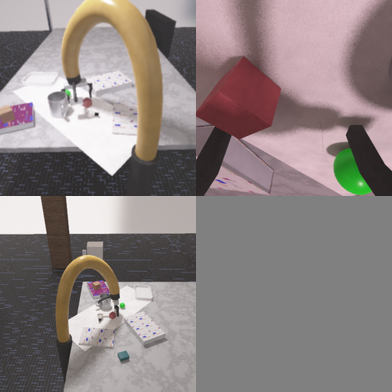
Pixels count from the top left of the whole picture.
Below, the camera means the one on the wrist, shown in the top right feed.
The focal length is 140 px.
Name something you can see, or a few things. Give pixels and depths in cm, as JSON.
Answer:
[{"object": "block", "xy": [241, 101], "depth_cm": 7.1}, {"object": "ball", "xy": [349, 173], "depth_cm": 12.5}]

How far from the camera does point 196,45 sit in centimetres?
8.4

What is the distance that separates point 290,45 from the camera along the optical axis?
3.06 inches

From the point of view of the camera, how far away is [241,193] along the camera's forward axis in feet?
1.650

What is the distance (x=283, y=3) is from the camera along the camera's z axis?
6.4 centimetres

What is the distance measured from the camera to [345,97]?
10.0 centimetres

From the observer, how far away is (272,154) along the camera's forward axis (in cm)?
19.2

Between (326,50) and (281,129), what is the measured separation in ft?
0.299

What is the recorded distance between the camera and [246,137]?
167 millimetres

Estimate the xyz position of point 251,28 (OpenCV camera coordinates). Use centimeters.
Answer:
(-2.2, -3.6, 7.3)

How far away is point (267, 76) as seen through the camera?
0.095 metres

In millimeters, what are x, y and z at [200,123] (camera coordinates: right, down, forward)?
(-107, 29, 158)

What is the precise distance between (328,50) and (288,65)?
0.080 ft
